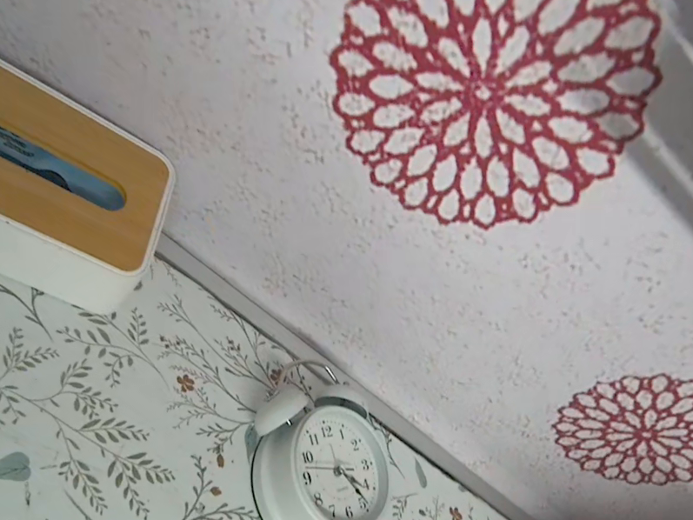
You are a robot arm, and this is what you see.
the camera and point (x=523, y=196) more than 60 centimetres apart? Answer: Nope.
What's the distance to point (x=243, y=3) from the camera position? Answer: It's roughly 0.397 metres from the lens.
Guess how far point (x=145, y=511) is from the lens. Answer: 0.400 metres or so.
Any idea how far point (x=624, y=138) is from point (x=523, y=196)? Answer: I get 0.074 metres.
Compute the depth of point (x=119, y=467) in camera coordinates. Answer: Depth: 0.405 metres.
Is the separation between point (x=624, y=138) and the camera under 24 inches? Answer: Yep.
